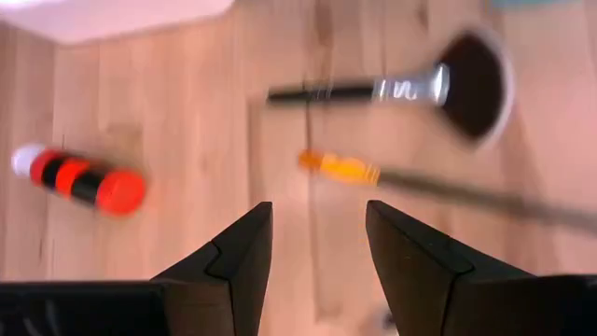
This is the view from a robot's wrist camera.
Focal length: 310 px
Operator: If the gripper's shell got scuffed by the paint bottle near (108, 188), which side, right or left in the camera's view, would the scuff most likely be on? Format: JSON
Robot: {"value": "left"}
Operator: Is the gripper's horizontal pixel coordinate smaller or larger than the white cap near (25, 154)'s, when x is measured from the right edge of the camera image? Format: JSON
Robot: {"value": "smaller"}
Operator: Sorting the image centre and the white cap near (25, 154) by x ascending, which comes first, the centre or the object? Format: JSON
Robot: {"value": "the object"}
